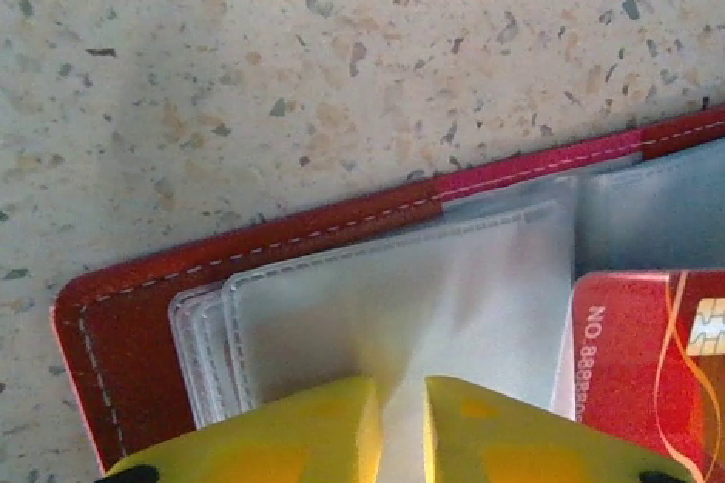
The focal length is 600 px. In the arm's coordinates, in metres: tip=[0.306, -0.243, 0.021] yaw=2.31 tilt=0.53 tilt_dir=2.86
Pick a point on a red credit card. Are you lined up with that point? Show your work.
Red credit card: at (705, 368)
Going straight down, the gripper lands at: (391, 400)
Offset right in the image ≈ 0.050 m
Offset up in the image ≈ 0.002 m
Image right, in the arm's axes = (cos(yaw), sin(yaw)) = (cos(2.31), sin(2.31)) = (-0.674, 0.739)
Image up, in the arm's axes = (-sin(yaw), cos(yaw)) = (-0.739, -0.674)
Move = offset right × image right + offset up × image up = 0.050 × (-0.674, 0.739) + 0.002 × (-0.739, -0.674) = (-0.035, 0.036) m
Target = tip + move = (0.306, -0.243) + (-0.035, 0.036) = (0.271, -0.207) m
Distance to move = √((-0.035)² + 0.036²) = 0.050 m
Lined up (within 0.02 m)? 0.050 ≥ 0.02, so no
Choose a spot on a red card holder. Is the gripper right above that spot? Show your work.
Red card holder: at (108, 314)
Going straight down, the gripper lands at: (391, 400)
Offset right in the image ≈ -0.039 m
Offset up in the image ≈ 0.019 m
Image right, in the arm's axes = (cos(yaw), sin(yaw)) = (cos(2.31), sin(2.31)) = (-0.674, 0.739)
Image up, in the arm's axes = (-sin(yaw), cos(yaw)) = (-0.739, -0.674)
Move = offset right × image right + offset up × image up = -0.039 × (-0.674, 0.739) + 0.019 × (-0.739, -0.674) = (0.012, -0.042) m
Target = tip + move = (0.306, -0.243) + (0.012, -0.042) = (0.318, -0.285) m
Distance to move = √(0.012² + (-0.042)²) = 0.044 m
Lined up (within 0.02 m)? 0.044 ≥ 0.02, so no
